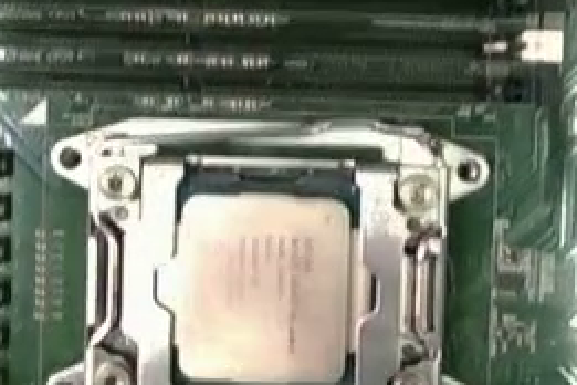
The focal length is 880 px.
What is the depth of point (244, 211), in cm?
20.0
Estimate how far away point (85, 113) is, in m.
0.208
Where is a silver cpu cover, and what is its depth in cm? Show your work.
Pixel: (268, 253)
Endpoints: (90, 275), (444, 285)
Size in pixels = sqrt((444 - 90)^2 + (285 - 275)^2) = 354 px
True size: about 8.2 cm
Distance from the camera = focal length * true size / size in pixels = 880 * 8.2 / 354 = 20.4 cm
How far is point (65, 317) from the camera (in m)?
0.208
